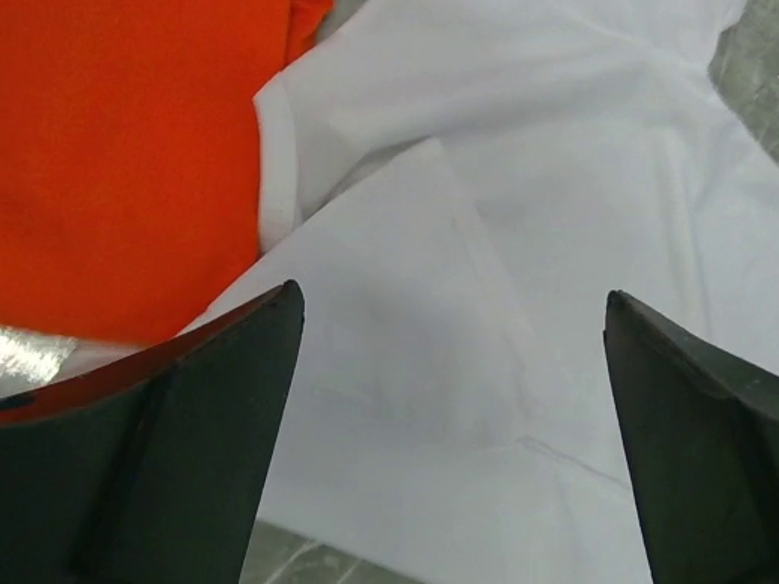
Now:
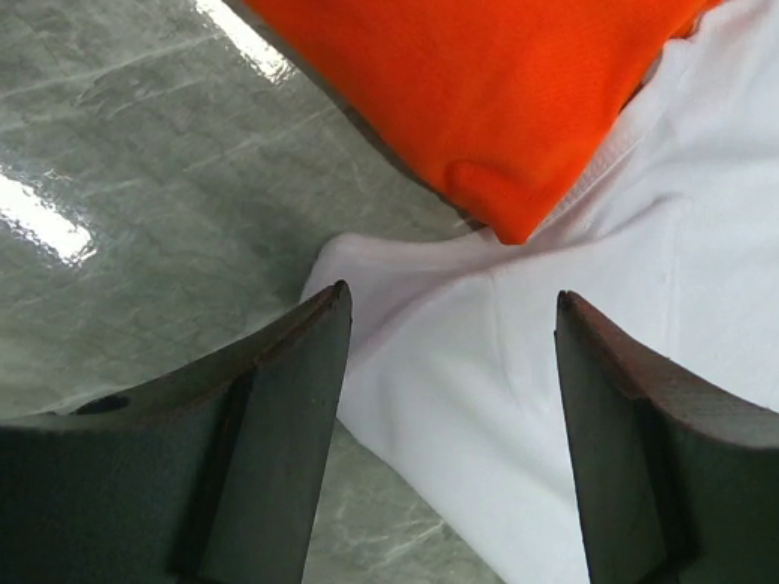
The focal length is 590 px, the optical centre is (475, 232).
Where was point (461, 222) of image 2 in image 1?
hidden
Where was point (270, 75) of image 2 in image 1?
out of view
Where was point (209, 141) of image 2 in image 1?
out of view
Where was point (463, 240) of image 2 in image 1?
hidden
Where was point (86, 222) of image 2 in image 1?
out of view
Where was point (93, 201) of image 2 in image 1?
out of view
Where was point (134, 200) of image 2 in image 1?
out of view
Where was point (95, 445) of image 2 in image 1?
on the gripper
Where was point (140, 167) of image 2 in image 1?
out of view
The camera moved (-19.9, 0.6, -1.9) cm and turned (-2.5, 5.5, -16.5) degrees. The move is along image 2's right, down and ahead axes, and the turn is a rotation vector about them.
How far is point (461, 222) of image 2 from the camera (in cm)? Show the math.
Same point in image 1: hidden, so can't triangulate
Estimated depth ~ 25.2 cm
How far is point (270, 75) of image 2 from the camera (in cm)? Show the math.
Same point in image 1: out of view, so can't triangulate
Estimated depth ~ 20.5 cm
